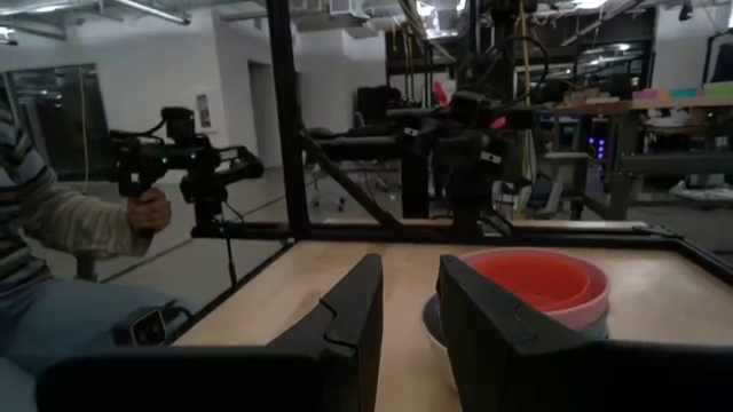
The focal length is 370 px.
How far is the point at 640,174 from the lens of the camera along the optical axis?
2.047 meters

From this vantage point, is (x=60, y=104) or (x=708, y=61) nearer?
(x=708, y=61)

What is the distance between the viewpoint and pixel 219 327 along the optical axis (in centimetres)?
46.8

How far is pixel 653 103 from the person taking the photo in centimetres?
185.1

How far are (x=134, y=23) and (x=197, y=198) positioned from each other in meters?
6.016

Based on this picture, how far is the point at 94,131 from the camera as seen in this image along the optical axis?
5.597 m

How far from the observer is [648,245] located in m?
0.665

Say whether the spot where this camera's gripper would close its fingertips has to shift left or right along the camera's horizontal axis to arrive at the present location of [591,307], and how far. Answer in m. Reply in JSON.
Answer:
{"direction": "right", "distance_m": 0.154}

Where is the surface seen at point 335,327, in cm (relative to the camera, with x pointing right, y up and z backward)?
(-0.6, -2.1, -6.4)

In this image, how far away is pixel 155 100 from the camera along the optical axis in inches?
217.89

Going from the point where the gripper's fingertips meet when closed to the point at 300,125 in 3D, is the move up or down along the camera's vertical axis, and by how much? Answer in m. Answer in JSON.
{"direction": "up", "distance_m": 0.187}

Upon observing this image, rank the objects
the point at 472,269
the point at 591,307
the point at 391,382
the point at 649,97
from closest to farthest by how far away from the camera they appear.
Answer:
the point at 472,269 → the point at 591,307 → the point at 391,382 → the point at 649,97

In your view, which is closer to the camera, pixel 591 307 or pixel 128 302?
pixel 591 307

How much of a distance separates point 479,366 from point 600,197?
2.956 m

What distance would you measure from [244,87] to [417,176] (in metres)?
5.592

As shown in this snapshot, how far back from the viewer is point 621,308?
0.476 m

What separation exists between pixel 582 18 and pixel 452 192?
20.280 ft

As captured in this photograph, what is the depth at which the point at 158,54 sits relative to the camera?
5406 mm

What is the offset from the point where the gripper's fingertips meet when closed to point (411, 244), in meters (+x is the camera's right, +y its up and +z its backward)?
(0.075, -0.055, -0.644)

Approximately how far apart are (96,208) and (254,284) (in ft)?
1.325

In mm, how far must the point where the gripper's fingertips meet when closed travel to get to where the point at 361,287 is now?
30

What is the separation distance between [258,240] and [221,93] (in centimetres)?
535.6

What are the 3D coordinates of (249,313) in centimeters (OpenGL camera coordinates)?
(-16.5, -14.4, -50.7)

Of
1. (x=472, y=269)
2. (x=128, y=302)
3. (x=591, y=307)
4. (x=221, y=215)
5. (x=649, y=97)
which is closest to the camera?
(x=472, y=269)

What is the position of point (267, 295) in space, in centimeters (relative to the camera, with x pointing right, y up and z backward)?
(-15.4, -13.2, -55.8)

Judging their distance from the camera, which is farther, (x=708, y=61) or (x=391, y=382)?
(x=708, y=61)

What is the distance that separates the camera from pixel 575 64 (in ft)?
17.900
